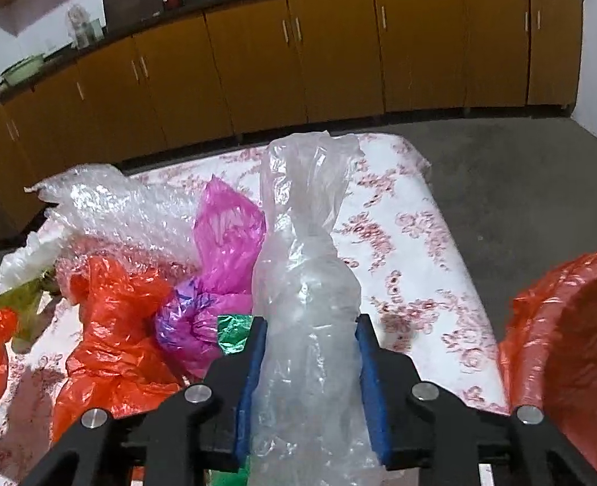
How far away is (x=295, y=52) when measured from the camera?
1.41 m

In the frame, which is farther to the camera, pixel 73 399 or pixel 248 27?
pixel 248 27

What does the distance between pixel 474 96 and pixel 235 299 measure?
5.700 feet

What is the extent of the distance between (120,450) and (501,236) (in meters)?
1.10

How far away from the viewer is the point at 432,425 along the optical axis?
0.213ft

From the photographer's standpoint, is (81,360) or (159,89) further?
(159,89)

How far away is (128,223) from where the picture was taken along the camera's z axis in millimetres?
257

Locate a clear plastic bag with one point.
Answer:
[308,324]

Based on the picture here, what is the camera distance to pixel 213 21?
1.31 m

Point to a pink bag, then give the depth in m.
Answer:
[228,233], 0.248 m

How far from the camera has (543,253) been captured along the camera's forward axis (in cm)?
85.5

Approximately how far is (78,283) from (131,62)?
1622 mm

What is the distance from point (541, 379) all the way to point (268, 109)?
1.63 meters

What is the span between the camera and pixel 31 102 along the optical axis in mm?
1453

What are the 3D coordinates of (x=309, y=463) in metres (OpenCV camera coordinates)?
(0.002, 0.057, 0.078)

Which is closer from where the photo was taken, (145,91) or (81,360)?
(81,360)

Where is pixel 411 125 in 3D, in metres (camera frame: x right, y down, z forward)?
(0.551, -0.577, 1.598)

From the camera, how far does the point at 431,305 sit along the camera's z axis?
231mm

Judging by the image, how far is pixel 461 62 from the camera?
1.38 meters
